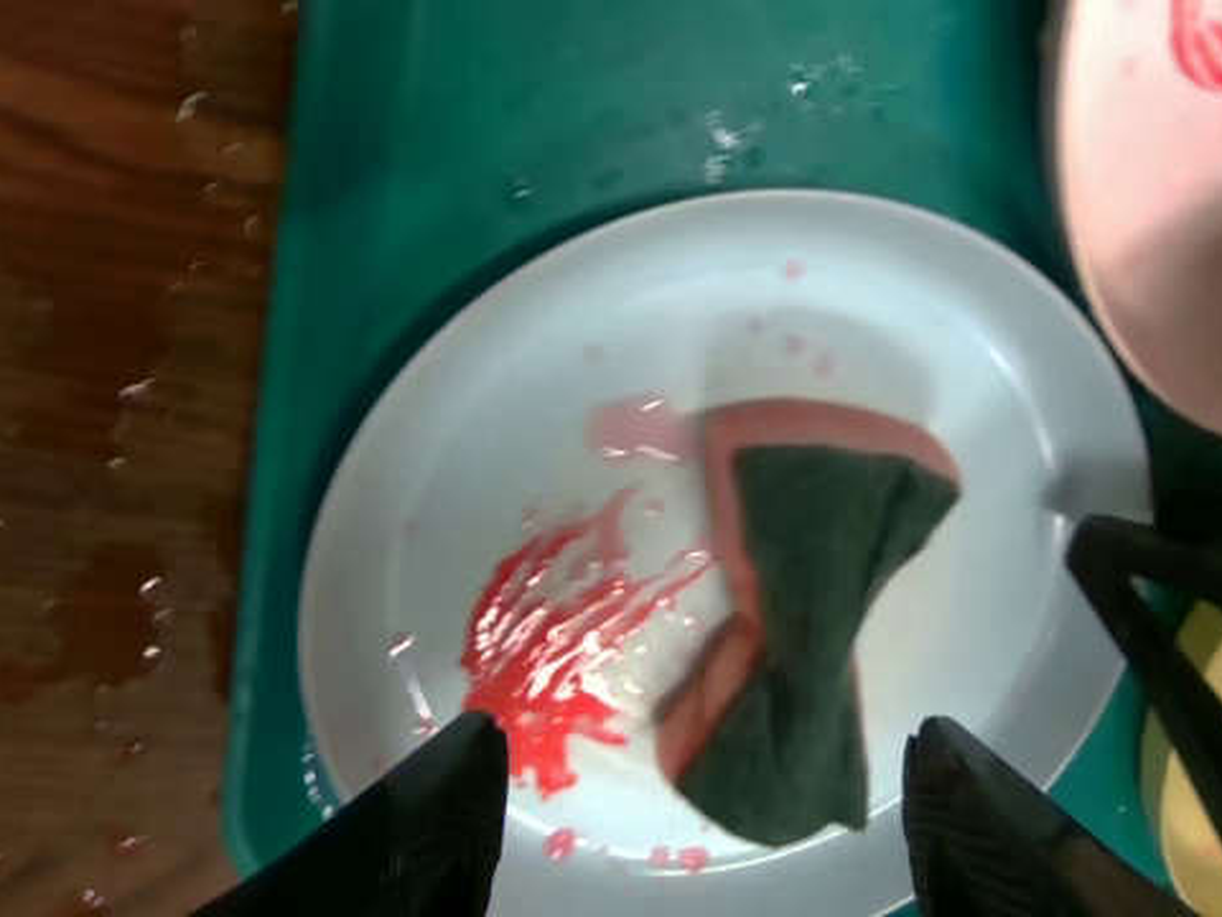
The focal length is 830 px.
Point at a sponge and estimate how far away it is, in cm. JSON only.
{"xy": [833, 482], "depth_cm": 15.8}
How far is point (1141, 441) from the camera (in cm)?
18.1
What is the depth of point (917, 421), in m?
0.187
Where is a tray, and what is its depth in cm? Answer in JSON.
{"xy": [505, 123], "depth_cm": 15.0}
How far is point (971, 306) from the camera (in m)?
0.174
